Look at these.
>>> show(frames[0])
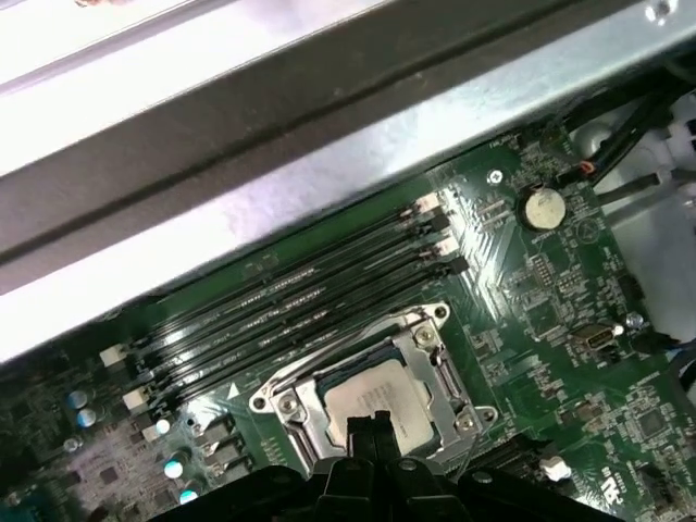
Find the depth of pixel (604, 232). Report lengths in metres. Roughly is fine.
Around 0.21m.

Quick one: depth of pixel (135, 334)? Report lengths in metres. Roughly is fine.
Around 0.19m.

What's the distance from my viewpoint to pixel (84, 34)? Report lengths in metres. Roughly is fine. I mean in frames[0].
Around 0.21m.

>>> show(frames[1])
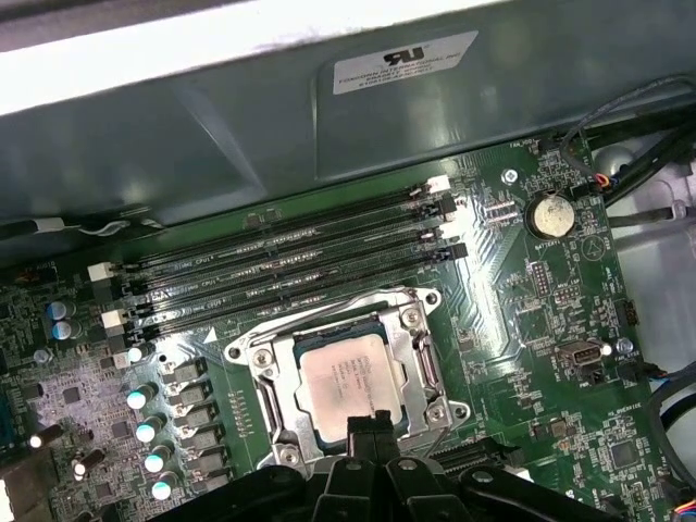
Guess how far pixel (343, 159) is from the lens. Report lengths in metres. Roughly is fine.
Around 0.16m.

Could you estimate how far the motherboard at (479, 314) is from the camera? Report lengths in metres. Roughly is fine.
Around 0.21m.

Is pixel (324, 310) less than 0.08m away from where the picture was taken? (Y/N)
N.

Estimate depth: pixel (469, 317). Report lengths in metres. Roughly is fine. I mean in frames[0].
Around 0.21m.

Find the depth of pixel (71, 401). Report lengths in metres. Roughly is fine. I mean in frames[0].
Around 0.18m.

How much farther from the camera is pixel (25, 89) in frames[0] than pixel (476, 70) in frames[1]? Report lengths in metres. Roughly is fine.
0.10m.

